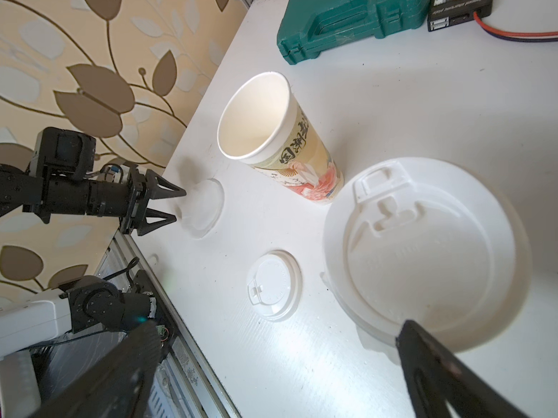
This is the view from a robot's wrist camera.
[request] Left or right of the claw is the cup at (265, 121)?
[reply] left
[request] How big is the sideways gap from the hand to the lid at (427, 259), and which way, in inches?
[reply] right 2.7 in
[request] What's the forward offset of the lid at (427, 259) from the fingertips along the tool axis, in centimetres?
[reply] 2.3 cm
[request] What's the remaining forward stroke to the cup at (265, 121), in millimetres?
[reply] 192 mm
